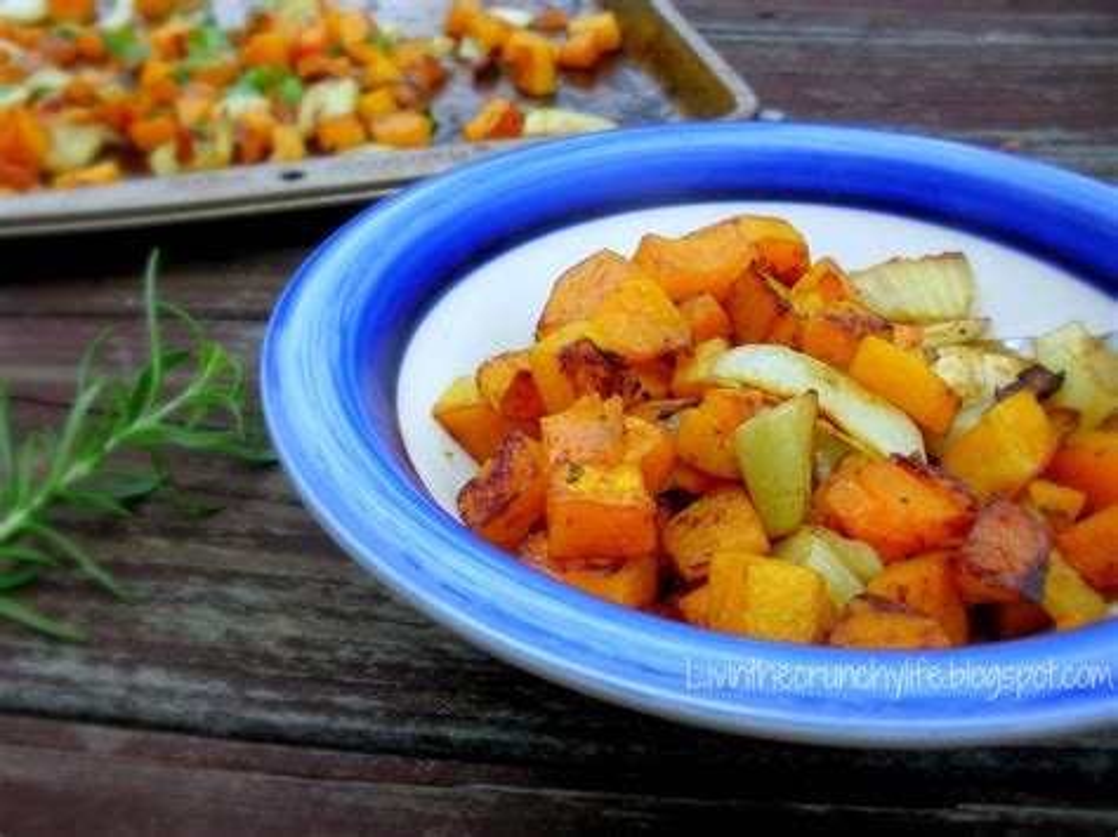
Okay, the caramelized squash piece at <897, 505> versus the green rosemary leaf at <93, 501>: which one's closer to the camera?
caramelized squash piece
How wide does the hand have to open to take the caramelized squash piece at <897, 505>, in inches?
0.7
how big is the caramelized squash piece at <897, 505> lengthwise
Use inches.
1.1
